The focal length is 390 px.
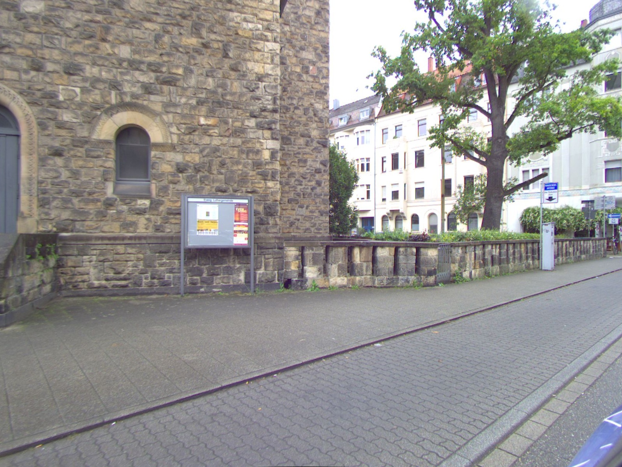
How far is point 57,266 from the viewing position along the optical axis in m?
7.28

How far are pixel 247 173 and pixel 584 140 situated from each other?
1419 inches

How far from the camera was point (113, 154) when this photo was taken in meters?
7.68

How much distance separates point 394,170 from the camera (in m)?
47.3

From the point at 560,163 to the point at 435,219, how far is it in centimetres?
1339

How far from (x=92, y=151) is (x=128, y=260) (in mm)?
2183

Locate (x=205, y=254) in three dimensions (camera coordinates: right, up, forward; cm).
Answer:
(-220, -43, 807)

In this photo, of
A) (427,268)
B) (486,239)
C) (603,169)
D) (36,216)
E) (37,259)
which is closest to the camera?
(37,259)

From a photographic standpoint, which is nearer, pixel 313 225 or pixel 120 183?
pixel 120 183

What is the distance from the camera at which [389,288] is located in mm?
9145

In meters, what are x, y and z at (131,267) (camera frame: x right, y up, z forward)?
(-3.59, -0.65, 7.67)

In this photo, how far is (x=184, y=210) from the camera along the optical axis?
771 centimetres

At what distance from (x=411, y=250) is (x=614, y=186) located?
103 ft

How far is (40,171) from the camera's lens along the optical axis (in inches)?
286

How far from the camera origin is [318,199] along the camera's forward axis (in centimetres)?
1228

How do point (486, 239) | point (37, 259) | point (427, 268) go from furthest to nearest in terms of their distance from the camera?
1. point (486, 239)
2. point (427, 268)
3. point (37, 259)

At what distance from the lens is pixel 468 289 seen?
926 centimetres

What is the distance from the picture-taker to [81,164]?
7484 millimetres

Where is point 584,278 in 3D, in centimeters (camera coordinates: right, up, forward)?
(823, -132, 1174)

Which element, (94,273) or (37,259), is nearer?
(37,259)

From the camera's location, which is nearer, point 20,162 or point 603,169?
point 20,162

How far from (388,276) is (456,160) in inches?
1445

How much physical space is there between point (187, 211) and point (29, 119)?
3.32 m
